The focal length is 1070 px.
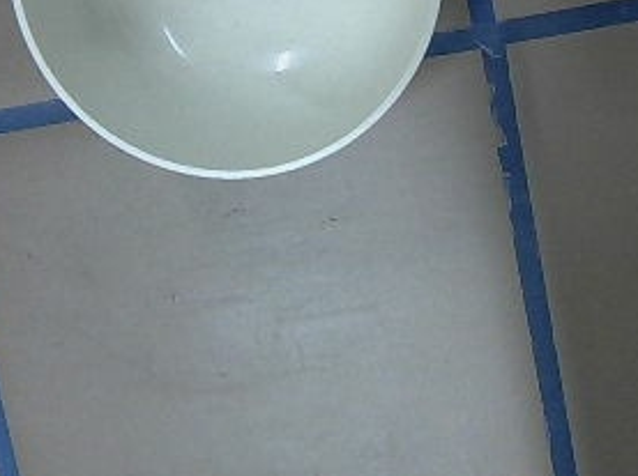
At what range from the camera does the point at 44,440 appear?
0.50 meters

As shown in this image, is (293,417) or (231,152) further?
(293,417)

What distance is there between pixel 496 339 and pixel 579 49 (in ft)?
0.42

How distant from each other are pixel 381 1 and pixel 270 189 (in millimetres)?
94

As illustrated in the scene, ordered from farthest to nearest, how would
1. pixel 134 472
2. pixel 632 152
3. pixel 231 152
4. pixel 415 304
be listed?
pixel 134 472
pixel 415 304
pixel 632 152
pixel 231 152

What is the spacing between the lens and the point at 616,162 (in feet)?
1.41

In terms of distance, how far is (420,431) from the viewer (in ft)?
1.54

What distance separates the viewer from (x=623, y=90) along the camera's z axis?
0.42 metres

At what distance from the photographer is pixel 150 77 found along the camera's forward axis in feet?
1.42

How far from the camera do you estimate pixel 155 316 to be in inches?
18.76

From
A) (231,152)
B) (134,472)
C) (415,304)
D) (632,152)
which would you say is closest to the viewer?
(231,152)

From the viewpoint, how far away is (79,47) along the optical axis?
405 millimetres

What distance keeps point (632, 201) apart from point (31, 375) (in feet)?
0.89

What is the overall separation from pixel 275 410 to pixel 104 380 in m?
0.07

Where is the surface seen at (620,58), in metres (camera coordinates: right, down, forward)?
(0.123, -0.073, 0.421)

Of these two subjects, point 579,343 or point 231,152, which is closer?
point 231,152

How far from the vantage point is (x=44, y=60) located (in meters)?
0.39

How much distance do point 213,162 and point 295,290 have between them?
0.09 meters

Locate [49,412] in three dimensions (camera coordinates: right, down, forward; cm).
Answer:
(-11.6, 7.5, 49.3)

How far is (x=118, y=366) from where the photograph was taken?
1.588 ft

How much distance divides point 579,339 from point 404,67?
0.15 metres

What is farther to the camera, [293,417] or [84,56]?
[293,417]

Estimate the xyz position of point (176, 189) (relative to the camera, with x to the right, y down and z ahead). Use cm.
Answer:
(-6.0, -2.1, 46.4)
